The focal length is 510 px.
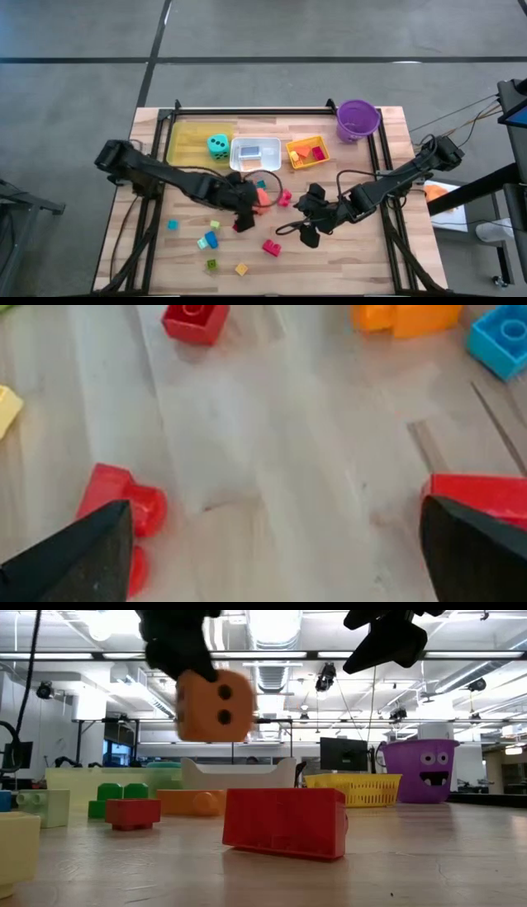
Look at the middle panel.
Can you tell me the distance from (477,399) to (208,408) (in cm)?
15.2

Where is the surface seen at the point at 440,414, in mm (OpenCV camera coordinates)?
(98, -21, 287)

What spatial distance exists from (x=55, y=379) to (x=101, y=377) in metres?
0.032

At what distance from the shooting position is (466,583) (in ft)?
0.301

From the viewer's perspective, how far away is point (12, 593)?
0.212 ft

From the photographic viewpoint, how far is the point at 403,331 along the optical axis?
0.302m

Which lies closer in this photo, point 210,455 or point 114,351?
point 210,455

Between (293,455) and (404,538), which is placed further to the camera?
(293,455)

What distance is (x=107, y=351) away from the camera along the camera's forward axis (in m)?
0.333

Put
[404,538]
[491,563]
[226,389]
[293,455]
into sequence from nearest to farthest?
[491,563] < [404,538] < [293,455] < [226,389]

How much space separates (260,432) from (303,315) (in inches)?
3.35

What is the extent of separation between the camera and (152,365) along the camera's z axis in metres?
0.324

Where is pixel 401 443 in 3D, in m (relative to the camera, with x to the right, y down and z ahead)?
(0.075, -0.006, 0.283)

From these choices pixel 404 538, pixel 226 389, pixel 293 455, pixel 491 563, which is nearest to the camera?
pixel 491 563

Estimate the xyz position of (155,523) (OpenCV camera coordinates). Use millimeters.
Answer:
(-56, 36, 266)

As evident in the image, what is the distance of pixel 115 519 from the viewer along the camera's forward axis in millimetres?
92

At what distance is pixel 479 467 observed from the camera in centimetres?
27.3

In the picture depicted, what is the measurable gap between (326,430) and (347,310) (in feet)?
0.276

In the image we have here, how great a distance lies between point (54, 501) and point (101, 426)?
0.053 meters

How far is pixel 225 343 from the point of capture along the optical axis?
324mm

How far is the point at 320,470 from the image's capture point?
0.928 ft

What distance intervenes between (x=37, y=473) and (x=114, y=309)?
0.124 meters
